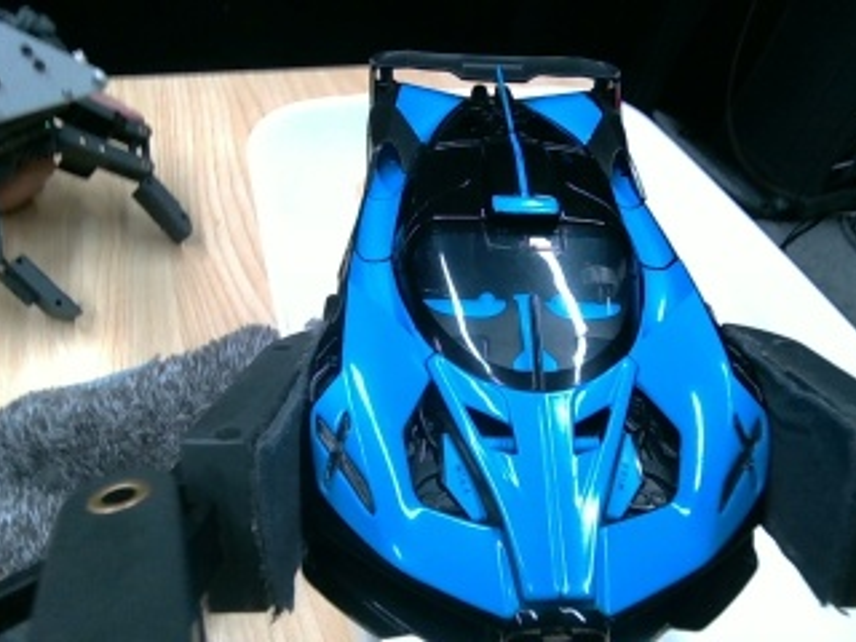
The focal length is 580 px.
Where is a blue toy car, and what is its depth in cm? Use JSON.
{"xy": [536, 421], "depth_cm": 7.2}
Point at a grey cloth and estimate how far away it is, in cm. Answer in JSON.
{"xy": [84, 432], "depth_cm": 22.5}
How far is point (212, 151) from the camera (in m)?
0.437
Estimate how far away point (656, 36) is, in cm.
148.3
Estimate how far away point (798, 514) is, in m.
0.076
